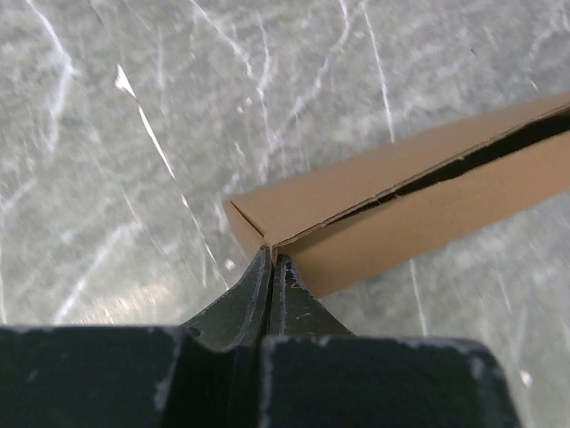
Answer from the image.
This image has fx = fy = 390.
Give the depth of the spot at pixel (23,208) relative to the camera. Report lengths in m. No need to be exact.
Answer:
0.27
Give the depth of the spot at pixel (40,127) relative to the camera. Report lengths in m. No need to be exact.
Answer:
0.28
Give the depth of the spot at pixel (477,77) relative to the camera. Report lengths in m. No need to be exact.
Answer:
0.36
